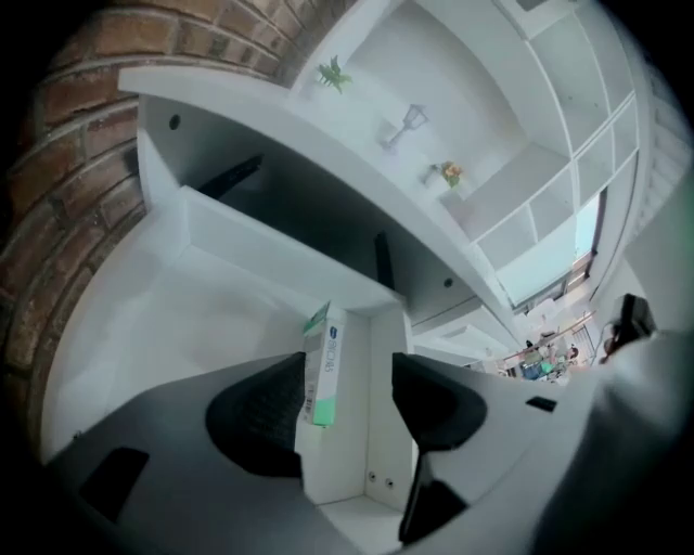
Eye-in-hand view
**Question:** How far back from the lens is the spot at pixel <445, 250>, in inches? Roughly is fine.
**Answer:** approx. 4 inches

**Question:** In this photo, does the spot at pixel <464, 305> lie less than 10 inches from the point the shot was taken from? Return a boolean.
**Answer:** true

**Question:** please estimate depth for the spot at pixel <440, 348>
Report lengths in inches. Roughly is fine.
**Answer:** approx. 12 inches

**Question:** Can you tell how far the spot at pixel <339, 276> is from the camera, in inches? Roughly is fine.
**Answer:** approx. 9 inches

